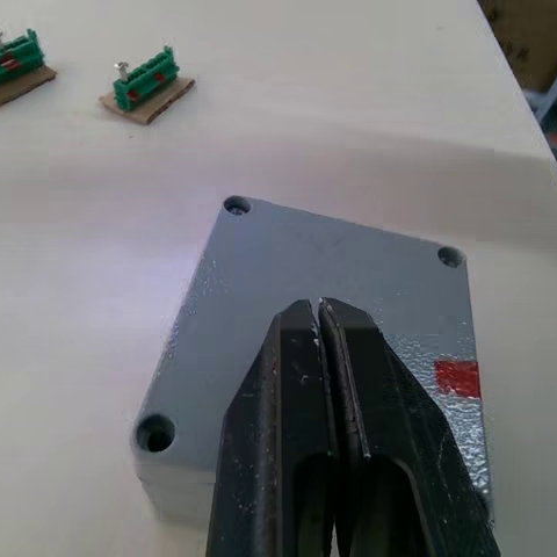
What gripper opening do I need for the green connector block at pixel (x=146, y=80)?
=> The width across the green connector block at pixel (x=146, y=80) works out to 0.016m.
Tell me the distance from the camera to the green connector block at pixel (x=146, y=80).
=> Along the camera's viewing axis, the green connector block at pixel (x=146, y=80) is 0.235m out.
